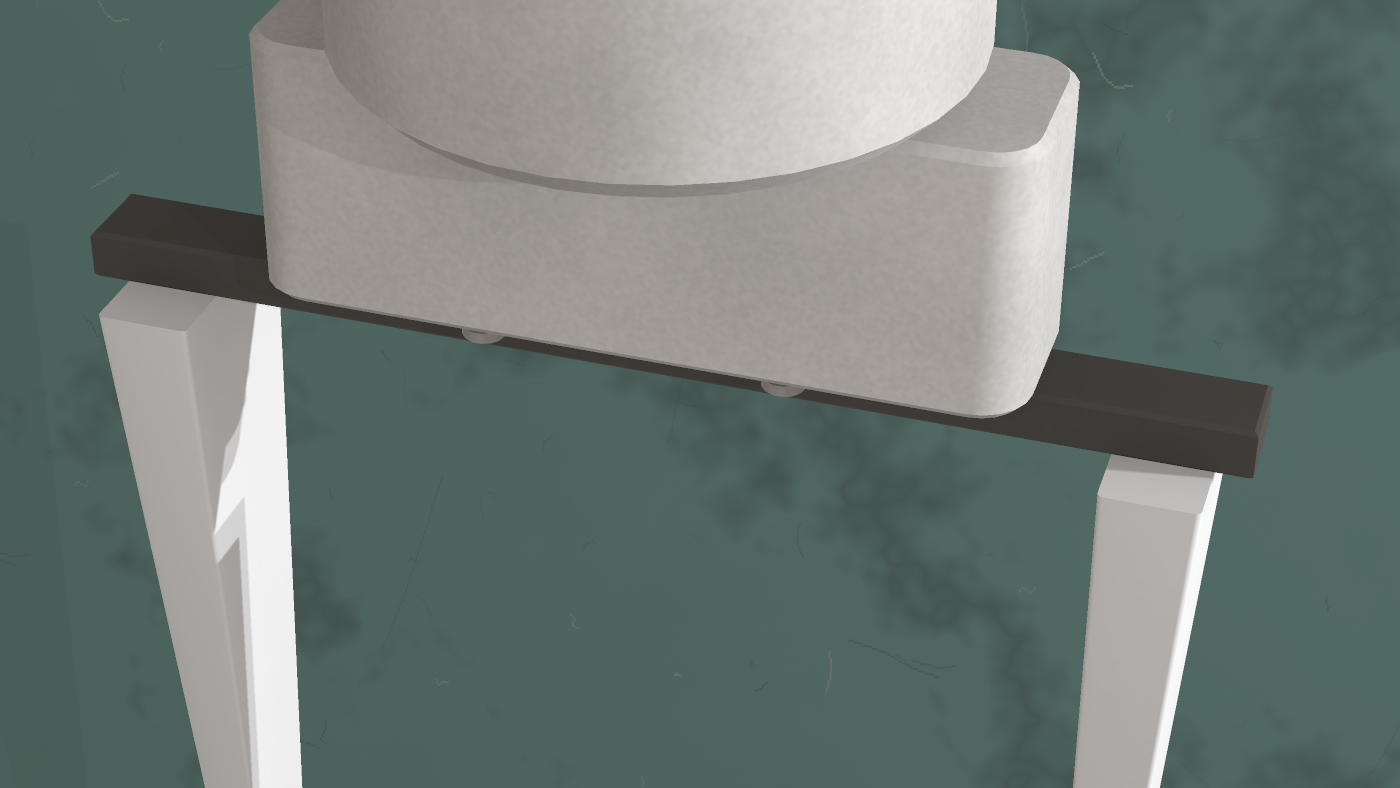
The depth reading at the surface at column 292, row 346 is 82.8 centimetres.
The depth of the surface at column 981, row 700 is 79.7 centimetres.
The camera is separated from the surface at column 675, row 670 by 82.0 centimetres.
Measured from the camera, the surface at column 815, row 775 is 81.7 centimetres away.
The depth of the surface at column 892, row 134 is 29.2 centimetres.
